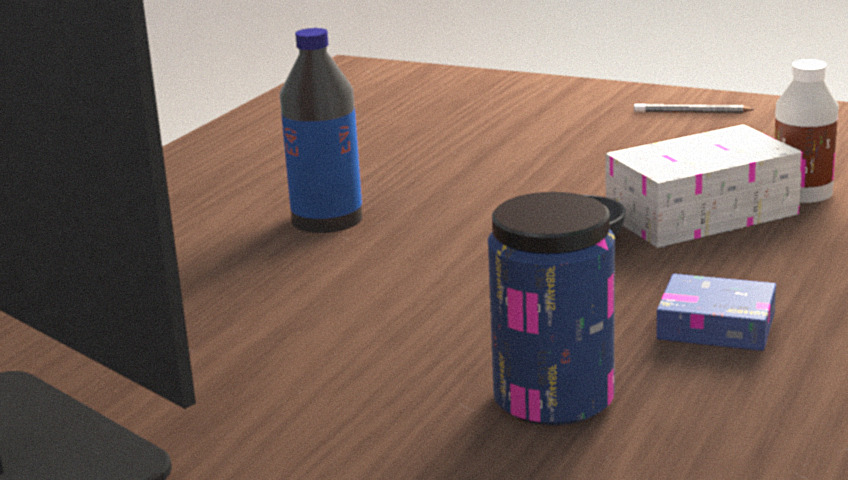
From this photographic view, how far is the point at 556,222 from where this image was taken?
0.96m

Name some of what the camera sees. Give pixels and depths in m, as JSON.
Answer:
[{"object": "bottle", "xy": [320, 139], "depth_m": 1.309}, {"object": "pencil", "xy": [691, 108], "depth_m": 1.612}]

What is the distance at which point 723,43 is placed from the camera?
4.31m

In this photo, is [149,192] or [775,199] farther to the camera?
[775,199]

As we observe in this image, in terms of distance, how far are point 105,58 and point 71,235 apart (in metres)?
0.13

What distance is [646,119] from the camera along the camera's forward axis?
160.3cm

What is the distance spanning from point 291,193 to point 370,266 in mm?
131

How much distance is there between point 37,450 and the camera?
38.79 inches

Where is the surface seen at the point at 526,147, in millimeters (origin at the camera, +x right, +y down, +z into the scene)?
(111, -100, 1538)

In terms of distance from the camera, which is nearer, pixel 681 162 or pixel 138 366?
pixel 138 366

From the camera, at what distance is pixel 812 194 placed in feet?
4.43

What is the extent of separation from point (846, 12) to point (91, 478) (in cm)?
405.3

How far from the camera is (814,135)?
1.33 m

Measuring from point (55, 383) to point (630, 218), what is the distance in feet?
1.75

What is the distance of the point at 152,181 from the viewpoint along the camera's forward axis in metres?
0.71

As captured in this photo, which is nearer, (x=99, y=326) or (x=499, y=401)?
(x=99, y=326)

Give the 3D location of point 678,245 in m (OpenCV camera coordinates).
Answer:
(0.228, 0.005, 1.276)

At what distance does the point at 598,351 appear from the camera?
98.2cm
